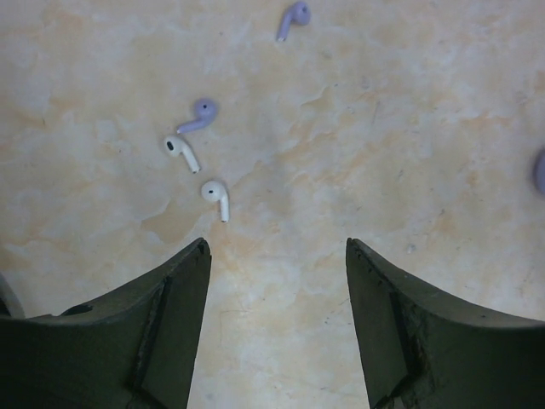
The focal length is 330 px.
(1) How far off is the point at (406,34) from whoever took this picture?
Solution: 0.273 m.
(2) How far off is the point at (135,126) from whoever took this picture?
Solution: 0.237 m.
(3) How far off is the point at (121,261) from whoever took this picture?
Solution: 0.242 m.
